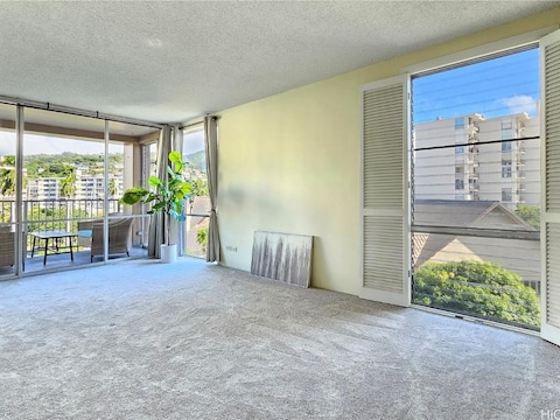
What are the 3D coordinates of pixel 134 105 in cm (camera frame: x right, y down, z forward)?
(-235, -168, 528)

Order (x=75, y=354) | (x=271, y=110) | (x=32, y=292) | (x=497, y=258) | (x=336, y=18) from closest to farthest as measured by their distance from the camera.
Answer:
(x=75, y=354) → (x=336, y=18) → (x=497, y=258) → (x=32, y=292) → (x=271, y=110)

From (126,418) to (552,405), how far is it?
2.38m

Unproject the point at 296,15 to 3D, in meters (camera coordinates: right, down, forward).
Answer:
(0.13, -1.60, 2.83)

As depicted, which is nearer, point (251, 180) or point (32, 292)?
point (32, 292)

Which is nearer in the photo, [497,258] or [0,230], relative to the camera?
[497,258]

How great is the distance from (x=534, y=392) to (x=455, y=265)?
1545 millimetres

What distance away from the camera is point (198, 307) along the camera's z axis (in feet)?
11.9

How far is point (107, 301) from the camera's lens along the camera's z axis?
375 cm

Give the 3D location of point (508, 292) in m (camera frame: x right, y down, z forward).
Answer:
(2.09, 0.76, 3.36)

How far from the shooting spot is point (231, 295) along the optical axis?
4.09 meters

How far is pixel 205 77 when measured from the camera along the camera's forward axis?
13.6 ft

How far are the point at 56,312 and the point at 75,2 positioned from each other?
2.91m

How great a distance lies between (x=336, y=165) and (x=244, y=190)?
178cm

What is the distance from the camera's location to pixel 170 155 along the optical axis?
238 inches

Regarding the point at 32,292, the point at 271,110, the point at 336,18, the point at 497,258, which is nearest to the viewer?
the point at 336,18

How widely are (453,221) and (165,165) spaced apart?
5.10m

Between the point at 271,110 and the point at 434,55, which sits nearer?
the point at 434,55

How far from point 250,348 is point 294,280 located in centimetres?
207

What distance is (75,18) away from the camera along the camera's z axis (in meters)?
2.65

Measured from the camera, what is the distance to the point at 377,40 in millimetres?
3395

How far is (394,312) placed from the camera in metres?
3.63

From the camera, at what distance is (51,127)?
17.7 feet
